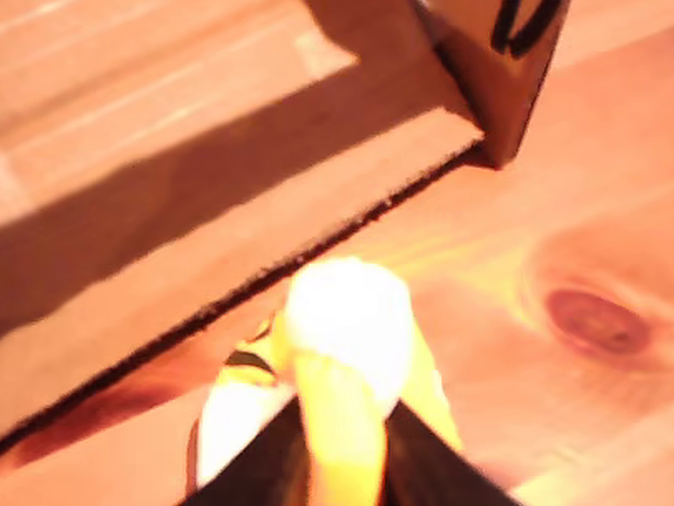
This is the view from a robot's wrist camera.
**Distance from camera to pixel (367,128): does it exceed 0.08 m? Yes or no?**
yes

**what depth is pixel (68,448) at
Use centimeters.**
Around 14.7 cm.

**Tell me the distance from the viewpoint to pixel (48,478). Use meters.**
The depth is 0.144 m.

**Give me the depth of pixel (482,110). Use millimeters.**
Pixel (482,110) sits about 182 mm away.

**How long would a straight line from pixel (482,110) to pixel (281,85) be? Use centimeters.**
About 4.9 cm, straight-line.

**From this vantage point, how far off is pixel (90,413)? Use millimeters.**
About 151 mm.

